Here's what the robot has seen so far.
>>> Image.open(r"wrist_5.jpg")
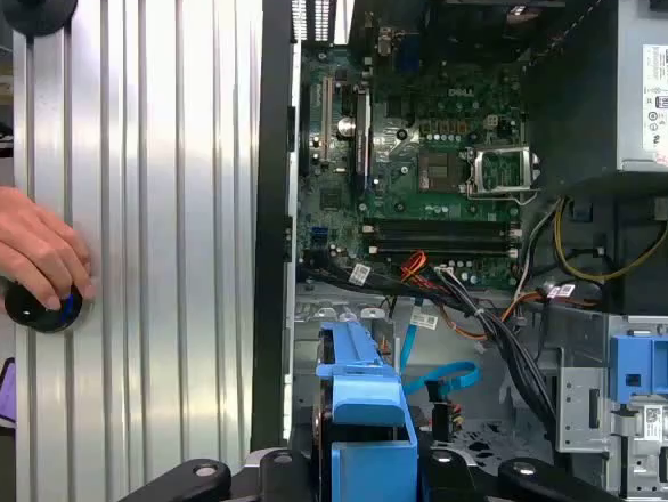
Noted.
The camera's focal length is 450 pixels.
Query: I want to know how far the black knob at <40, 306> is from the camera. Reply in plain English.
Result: Measured from the camera, the black knob at <40, 306> is 420 mm away.
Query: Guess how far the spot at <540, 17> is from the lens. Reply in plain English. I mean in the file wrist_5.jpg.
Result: Looking through the camera, the spot at <540, 17> is about 365 mm away.
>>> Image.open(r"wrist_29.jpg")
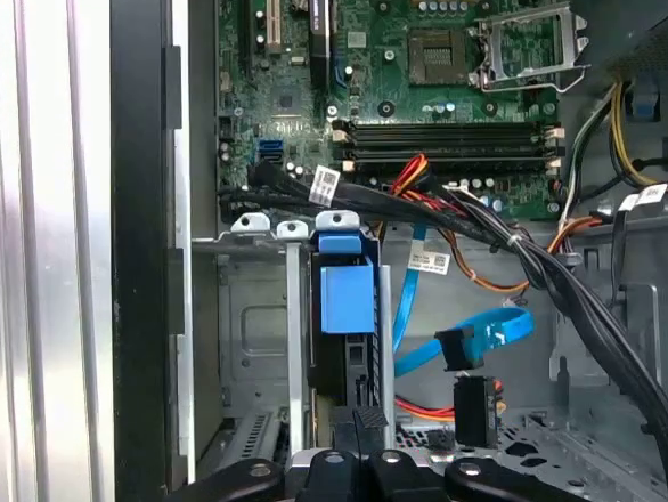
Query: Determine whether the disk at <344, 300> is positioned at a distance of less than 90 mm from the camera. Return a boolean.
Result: False
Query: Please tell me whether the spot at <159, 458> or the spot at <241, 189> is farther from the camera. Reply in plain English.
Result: Of the spot at <159, 458> and the spot at <241, 189>, the more remote from the camera is the spot at <241, 189>.
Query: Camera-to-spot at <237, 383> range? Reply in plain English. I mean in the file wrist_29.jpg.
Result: The camera is separated from the spot at <237, 383> by 327 mm.
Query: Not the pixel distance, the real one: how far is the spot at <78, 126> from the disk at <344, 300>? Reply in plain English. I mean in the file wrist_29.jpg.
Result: Taking depth into account, the spot at <78, 126> and the disk at <344, 300> are 275 mm apart.
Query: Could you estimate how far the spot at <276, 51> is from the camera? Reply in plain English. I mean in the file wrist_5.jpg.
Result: The distance from the camera to the spot at <276, 51> is 307 mm.
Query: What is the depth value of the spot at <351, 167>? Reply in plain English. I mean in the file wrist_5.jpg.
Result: Relative to the camera, the spot at <351, 167> sits at a depth of 462 mm.
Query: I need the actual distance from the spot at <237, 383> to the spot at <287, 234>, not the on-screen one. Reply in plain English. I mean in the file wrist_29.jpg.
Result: The 3D distance between the spot at <237, 383> and the spot at <287, 234> comes to 189 mm.
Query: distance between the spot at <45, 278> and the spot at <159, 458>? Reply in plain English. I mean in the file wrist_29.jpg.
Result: Measured in 3D, the distance from the spot at <45, 278> to the spot at <159, 458> is 236 mm.
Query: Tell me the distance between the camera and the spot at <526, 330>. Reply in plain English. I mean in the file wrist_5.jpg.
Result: The spot at <526, 330> sits 438 mm from the camera.
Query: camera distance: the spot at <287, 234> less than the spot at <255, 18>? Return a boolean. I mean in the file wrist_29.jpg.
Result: True
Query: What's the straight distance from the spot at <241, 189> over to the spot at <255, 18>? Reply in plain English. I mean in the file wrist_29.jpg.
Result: distance from the spot at <241, 189> to the spot at <255, 18> is roughly 132 mm
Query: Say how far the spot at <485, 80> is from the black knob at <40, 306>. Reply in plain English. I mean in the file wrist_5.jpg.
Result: Between the spot at <485, 80> and the black knob at <40, 306>, the distance is 496 mm.
